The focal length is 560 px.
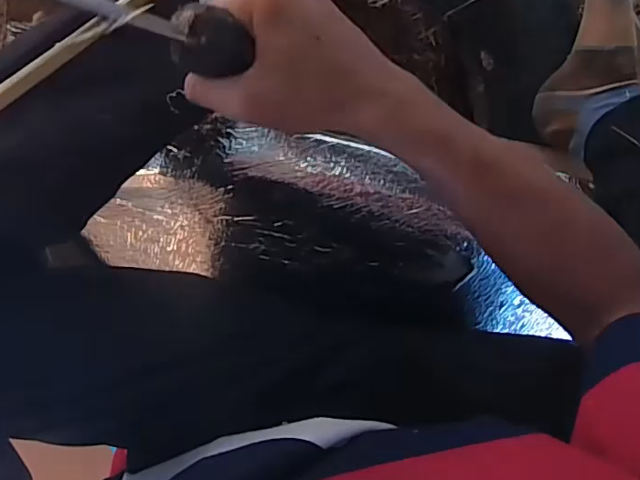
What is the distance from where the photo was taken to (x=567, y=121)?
1.679 feet

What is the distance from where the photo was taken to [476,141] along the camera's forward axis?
0.970ft

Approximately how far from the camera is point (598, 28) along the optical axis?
18.12 inches

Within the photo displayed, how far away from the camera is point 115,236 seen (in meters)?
0.550

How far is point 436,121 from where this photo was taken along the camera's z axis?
0.964 feet

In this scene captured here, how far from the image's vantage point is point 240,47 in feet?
0.877

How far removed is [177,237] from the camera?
0.535 m
